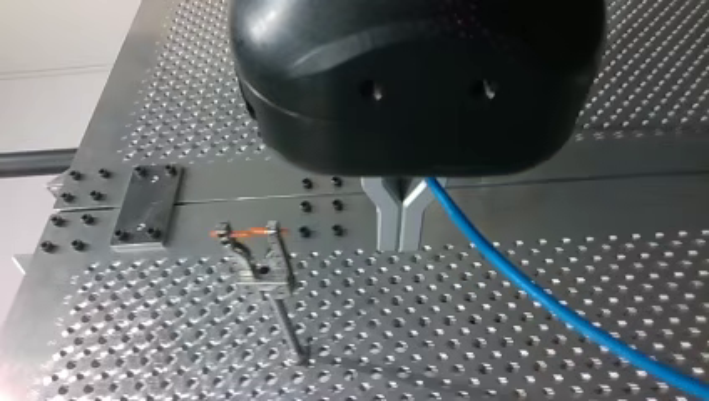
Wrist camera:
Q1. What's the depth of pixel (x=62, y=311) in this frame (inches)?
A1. 17.0 inches

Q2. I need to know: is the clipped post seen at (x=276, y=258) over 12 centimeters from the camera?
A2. Yep

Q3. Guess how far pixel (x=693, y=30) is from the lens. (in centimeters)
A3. 61.3 centimeters

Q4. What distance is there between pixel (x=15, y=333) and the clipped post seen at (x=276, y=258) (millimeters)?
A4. 287 millimeters

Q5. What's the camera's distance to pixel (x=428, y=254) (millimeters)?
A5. 443 millimeters

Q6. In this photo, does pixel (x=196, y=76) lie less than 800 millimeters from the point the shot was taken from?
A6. Yep

